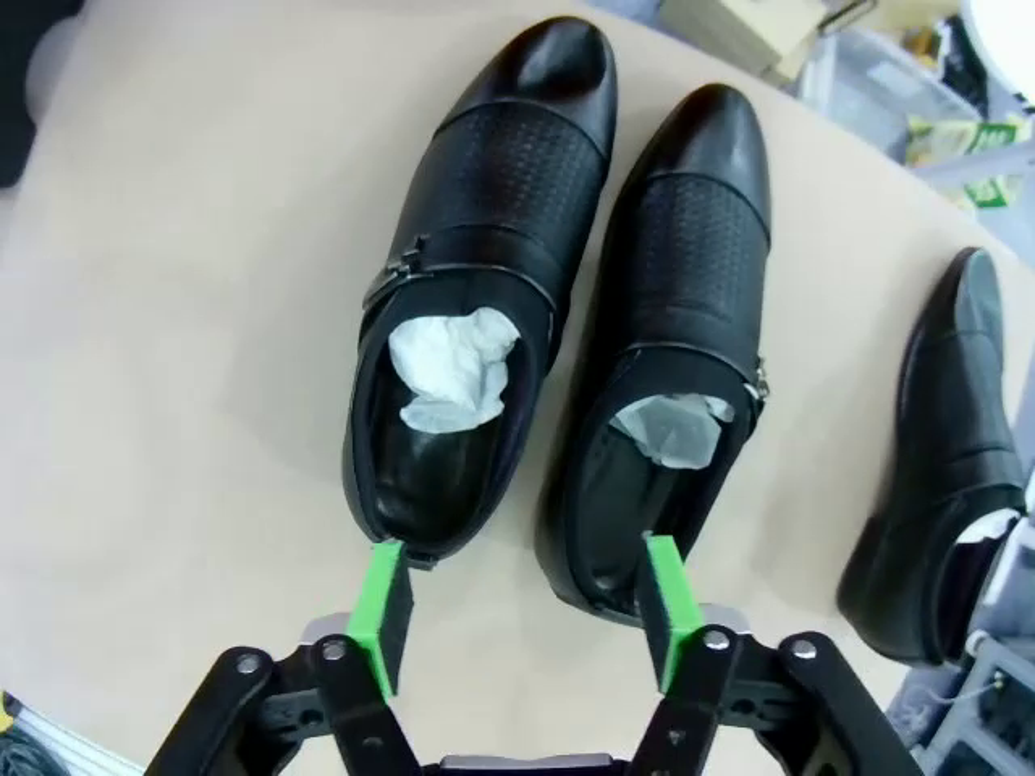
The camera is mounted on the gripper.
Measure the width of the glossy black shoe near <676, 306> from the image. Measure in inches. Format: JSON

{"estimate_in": 3.0}

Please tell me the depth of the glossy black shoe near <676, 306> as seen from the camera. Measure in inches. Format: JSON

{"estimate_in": 9.1}

